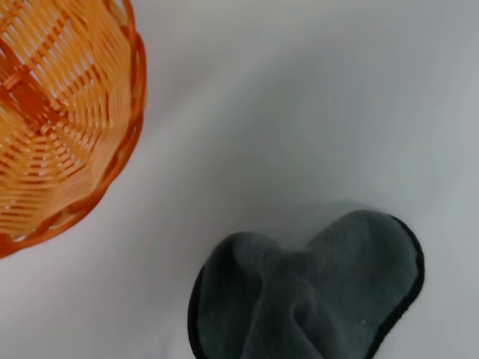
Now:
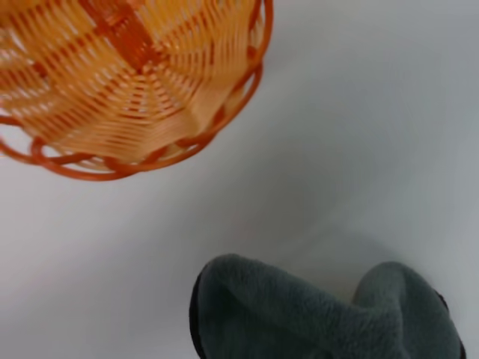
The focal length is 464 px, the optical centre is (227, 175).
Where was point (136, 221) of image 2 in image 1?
[88, 255]
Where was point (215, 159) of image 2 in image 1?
[155, 184]
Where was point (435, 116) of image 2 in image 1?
[353, 114]
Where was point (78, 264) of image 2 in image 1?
[38, 304]
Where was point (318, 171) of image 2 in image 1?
[253, 181]
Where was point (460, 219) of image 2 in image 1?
[390, 206]
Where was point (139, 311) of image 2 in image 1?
[104, 340]
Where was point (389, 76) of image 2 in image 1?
[306, 83]
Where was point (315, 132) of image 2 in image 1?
[245, 145]
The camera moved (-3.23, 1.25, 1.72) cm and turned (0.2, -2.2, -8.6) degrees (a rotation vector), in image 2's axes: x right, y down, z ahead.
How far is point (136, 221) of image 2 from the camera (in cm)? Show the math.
Same point in image 1: (88, 255)
Lens distortion: small
With the camera's turn undone = (88, 255) rotated by (-0.2, 2.2, 8.6) degrees = (97, 236)
Shift in x = 97 - 136 = -39 px
Pixels from centre = 97 - 227 = -130 px
Depth = (focal length × move right - pixels from centre × move ahead) / shift = (464 × (-3.23) - (-130) × 1.72) / (-39) = (-1498.72 - (-223.6)) / (-39) = -1275.12 / (-39) = 32.7 cm
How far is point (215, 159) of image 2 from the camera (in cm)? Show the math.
Same point in image 1: (155, 184)
Lens distortion: small
With the camera's turn undone = (155, 184) rotated by (-0.2, 2.2, 8.6) degrees = (172, 176)
Shift in x = 172 - 215 = -43 px
Pixels from centre = 172 - 227 = -55 px
Depth = (focal length × move right - pixels from centre × move ahead) / shift = (464 × (-3.23) - (-55) × 1.72) / (-43) = (-1498.72 - (-94.6)) / (-43) = -1404.12 / (-43) = 32.7 cm
